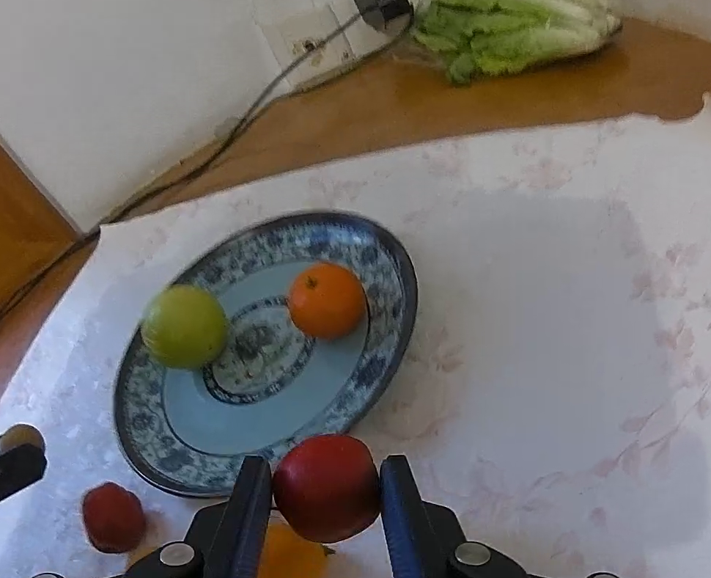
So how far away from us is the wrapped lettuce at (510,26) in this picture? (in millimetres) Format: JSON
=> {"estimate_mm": 352}
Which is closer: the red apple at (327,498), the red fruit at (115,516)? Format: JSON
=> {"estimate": "red apple"}
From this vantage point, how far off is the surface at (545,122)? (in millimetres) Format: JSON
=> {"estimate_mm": 300}
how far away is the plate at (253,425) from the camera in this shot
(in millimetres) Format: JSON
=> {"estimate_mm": 195}
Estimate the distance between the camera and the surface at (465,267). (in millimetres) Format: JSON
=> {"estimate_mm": 221}
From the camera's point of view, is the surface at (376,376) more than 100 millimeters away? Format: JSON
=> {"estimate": true}
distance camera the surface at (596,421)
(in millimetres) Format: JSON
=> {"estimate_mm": 144}
